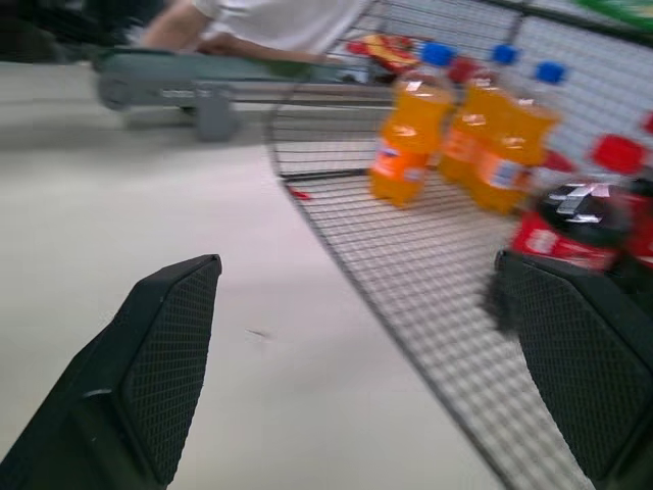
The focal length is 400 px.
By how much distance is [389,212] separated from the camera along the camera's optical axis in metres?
0.433

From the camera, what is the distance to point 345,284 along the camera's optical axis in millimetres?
329

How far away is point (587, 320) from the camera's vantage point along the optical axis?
0.071 meters

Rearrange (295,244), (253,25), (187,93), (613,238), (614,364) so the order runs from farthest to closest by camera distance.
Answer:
(253,25) > (187,93) > (295,244) > (613,238) > (614,364)

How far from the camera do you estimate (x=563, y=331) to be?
7.7 cm

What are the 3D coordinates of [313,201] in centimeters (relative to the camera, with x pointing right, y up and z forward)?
(-0.7, 4.5, 41.9)

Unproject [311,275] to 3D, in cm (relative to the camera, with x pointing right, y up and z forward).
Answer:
(-0.7, -2.5, 32.8)

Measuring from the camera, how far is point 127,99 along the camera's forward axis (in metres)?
0.405

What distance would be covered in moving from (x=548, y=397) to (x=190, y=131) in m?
0.485

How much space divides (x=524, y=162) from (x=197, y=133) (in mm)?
369

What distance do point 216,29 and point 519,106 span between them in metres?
0.729

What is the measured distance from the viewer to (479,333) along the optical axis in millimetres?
317

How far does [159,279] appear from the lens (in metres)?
0.079

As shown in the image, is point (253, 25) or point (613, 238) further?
point (253, 25)

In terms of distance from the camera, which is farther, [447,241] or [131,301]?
[447,241]

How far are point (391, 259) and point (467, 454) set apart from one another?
17.5 cm

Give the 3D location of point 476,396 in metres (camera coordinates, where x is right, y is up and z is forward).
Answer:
(0.105, -0.102, 0.268)

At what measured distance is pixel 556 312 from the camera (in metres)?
0.079

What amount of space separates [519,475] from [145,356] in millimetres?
247

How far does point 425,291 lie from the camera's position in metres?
0.344

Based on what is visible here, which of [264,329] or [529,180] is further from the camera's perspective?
[529,180]

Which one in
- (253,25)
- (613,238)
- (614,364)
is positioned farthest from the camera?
(253,25)

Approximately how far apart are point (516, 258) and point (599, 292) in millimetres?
23
